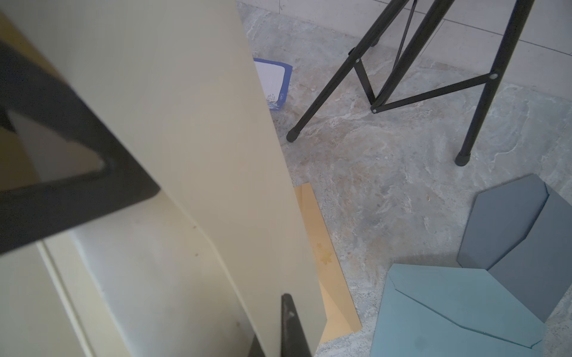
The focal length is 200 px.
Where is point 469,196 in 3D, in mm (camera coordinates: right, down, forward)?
(337, 11, 351)

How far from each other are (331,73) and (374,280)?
1.278 ft

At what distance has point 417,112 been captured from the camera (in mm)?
406

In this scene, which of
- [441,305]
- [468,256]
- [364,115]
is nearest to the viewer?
[441,305]

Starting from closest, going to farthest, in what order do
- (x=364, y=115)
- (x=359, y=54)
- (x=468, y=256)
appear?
1. (x=359, y=54)
2. (x=468, y=256)
3. (x=364, y=115)

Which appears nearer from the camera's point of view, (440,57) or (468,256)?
(468,256)

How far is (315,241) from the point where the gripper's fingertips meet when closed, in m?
0.240

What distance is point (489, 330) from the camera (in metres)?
0.288

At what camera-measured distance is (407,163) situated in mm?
372

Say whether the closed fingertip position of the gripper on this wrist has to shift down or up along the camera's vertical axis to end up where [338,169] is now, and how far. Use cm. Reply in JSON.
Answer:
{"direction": "up", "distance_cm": 8.4}

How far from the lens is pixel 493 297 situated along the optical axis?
29.0 centimetres

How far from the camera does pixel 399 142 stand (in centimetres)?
38.5

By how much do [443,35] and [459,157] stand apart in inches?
9.28

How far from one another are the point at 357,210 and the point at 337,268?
98mm

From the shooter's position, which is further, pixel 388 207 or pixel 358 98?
pixel 358 98

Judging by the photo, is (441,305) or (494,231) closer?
(441,305)

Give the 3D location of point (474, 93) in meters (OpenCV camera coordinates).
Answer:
(0.413, -0.187, 0.419)

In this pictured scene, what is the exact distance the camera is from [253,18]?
487 millimetres

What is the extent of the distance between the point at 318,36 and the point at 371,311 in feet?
1.752

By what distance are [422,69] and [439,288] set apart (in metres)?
0.416

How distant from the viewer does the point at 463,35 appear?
1.266ft

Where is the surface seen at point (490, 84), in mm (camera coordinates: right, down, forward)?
(273, -125, 257)

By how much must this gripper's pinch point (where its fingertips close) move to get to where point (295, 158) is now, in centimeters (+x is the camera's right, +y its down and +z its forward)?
(3.4, -10.5, 28.0)

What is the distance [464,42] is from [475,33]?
18mm

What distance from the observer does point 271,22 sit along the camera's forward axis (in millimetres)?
483

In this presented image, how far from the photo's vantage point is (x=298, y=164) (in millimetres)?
372

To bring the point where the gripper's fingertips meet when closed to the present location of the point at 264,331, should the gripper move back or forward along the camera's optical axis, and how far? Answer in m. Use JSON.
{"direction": "back", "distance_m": 0.027}
